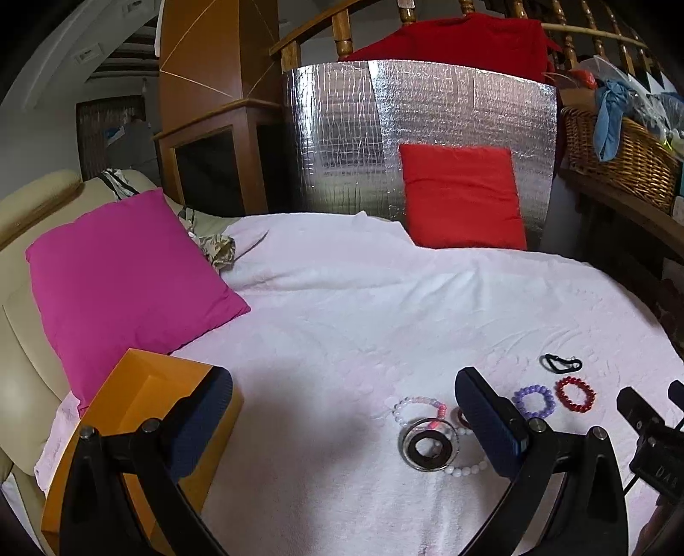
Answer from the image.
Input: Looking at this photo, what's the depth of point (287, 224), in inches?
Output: 24.3 in
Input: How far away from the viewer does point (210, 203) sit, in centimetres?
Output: 83.1 cm
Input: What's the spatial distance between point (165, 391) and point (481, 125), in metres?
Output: 1.103 m
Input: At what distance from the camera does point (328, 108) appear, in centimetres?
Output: 76.2 cm
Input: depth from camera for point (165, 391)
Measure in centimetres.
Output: 29.8 cm
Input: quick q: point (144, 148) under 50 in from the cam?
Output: no
